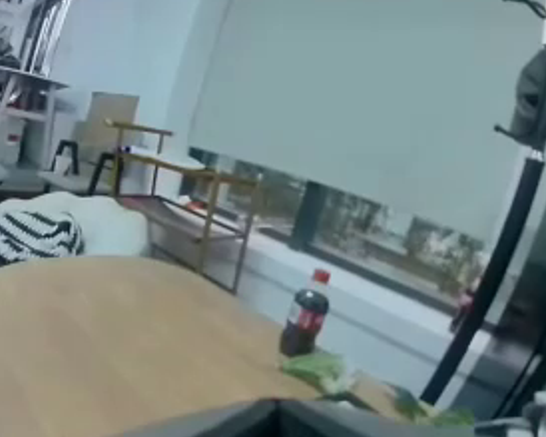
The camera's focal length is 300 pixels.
- Would you say point (x=421, y=388) lies more than 0.55 metres from where the camera is? (Y/N)
= Y
- In this image, is point (x=272, y=310) over 2.5 metres away from the camera? (Y/N)
= N
- Please report the distance between the lens and point (x=381, y=194). Give it in meters.
= 1.27
- dist point (x=272, y=310) to point (x=421, y=388) (meters)?
= 0.70
- What's farther from the viewpoint: point (x=68, y=262) or point (x=333, y=120)?
= point (x=333, y=120)
- From the camera, how far is point (x=363, y=38) (meters)?
= 1.31
- how far is it point (x=295, y=226) to point (x=363, y=38)
Give it in meters.
= 0.96
